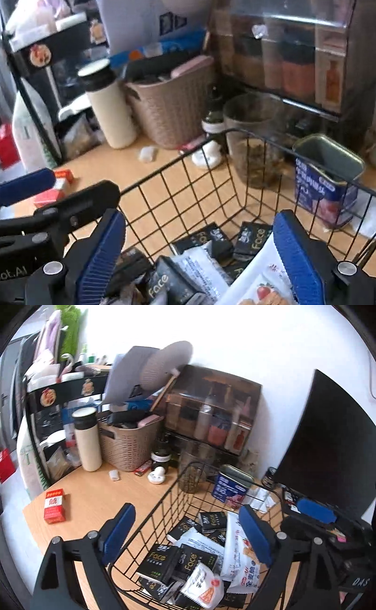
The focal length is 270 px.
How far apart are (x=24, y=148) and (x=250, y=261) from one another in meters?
0.532

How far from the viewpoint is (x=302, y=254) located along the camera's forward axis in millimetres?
80

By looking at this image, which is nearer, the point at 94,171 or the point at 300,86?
the point at 300,86

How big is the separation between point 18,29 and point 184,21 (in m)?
0.352

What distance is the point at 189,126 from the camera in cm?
49.9

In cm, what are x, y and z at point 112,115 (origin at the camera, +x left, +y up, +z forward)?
(14.9, 7.2, 52.0)

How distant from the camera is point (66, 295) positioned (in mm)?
64

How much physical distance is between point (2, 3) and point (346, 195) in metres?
1.452

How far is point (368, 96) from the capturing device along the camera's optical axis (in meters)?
0.354

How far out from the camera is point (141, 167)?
20.02 inches

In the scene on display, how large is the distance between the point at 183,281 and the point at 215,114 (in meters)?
0.283

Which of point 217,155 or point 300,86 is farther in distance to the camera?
point 217,155

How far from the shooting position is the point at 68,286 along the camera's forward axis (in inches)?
2.62

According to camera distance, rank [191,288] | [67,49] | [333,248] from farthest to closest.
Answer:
1. [67,49]
2. [333,248]
3. [191,288]

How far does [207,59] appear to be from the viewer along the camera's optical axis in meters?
0.462

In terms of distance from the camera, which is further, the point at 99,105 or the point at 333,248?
the point at 99,105

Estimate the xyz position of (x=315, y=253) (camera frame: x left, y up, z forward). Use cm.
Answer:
(-4.1, -3.4, 7.8)

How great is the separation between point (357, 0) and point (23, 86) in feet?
2.005

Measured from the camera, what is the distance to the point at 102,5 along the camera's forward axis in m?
0.358

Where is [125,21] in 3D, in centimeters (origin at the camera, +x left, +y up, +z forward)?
(10.6, 21.9, 41.3)

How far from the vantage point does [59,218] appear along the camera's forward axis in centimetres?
11.4

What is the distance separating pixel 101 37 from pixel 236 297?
1.716 feet

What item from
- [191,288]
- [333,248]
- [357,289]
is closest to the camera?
[357,289]
